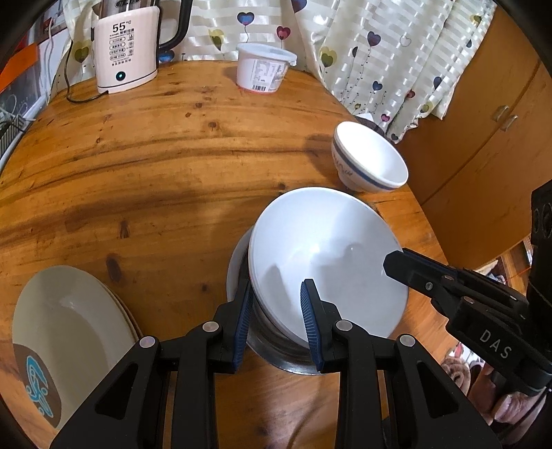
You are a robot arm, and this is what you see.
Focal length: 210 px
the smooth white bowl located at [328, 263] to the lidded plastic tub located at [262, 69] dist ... 350 mm
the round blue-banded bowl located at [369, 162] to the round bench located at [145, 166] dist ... 296 mm
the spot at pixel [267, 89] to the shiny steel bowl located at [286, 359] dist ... 423 mm
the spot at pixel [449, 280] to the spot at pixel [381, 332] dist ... 60 mm
